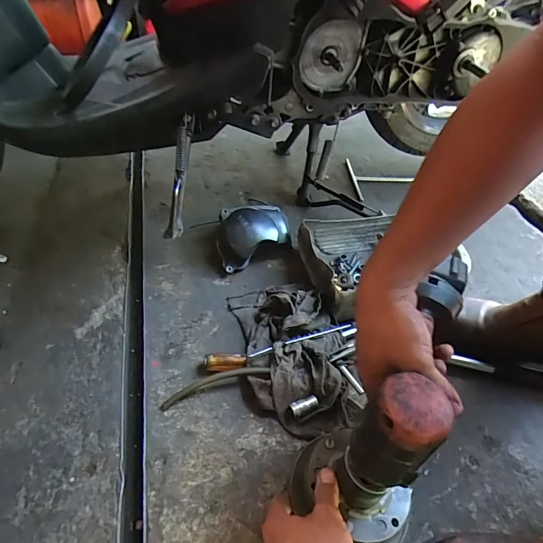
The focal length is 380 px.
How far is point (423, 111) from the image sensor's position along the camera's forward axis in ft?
3.037

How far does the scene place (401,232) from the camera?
1.086ft

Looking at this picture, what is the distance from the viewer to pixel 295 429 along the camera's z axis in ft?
1.689

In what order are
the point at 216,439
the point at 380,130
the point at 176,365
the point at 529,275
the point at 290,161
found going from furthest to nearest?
1. the point at 290,161
2. the point at 380,130
3. the point at 529,275
4. the point at 176,365
5. the point at 216,439

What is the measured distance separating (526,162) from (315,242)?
19.42 inches

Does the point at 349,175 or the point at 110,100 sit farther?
the point at 349,175

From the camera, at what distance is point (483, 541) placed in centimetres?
39.7

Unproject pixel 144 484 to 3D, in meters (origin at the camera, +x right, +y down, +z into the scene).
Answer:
(-0.155, 0.259, 0.461)

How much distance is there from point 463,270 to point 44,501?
556mm

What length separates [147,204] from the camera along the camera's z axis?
86.1 cm

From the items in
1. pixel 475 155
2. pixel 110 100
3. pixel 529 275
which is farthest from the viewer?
pixel 529 275

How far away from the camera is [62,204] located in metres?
0.933

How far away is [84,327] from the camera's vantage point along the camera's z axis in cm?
63.3

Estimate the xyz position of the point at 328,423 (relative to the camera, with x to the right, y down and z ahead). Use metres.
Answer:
(0.077, 0.207, 0.515)

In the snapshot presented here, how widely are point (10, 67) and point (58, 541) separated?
2.376ft

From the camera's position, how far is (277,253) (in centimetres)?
74.4

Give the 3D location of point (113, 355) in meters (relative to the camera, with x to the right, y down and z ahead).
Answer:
(-0.242, 0.128, 0.578)

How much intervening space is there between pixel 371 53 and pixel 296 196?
33.7cm

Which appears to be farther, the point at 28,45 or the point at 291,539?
the point at 28,45

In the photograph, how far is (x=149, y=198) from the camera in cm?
87.6

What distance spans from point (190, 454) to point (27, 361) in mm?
324

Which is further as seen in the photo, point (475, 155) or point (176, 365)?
point (176, 365)

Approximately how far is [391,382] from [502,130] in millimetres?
207
